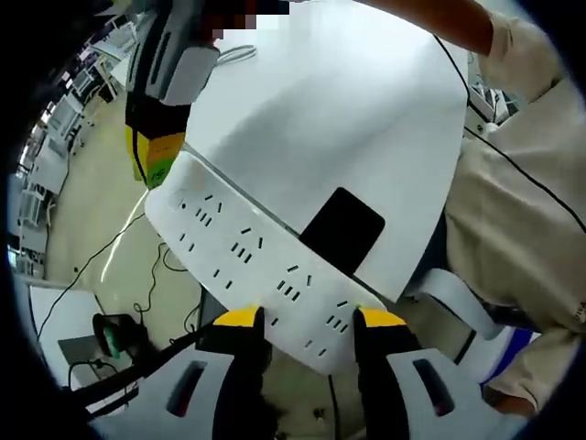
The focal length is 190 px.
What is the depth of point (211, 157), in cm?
15.8
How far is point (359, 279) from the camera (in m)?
0.14
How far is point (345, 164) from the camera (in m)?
0.16
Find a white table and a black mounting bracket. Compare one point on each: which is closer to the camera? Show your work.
White table: pixel (339, 101), depth ≈ 18.1 cm
Black mounting bracket: pixel (343, 229), depth ≈ 14.6 cm
Comparison: 14.6 < 18.1
Closer: black mounting bracket
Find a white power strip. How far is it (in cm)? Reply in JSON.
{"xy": [252, 252], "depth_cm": 12.7}
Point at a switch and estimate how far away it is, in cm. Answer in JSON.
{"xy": [179, 197], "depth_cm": 13.5}
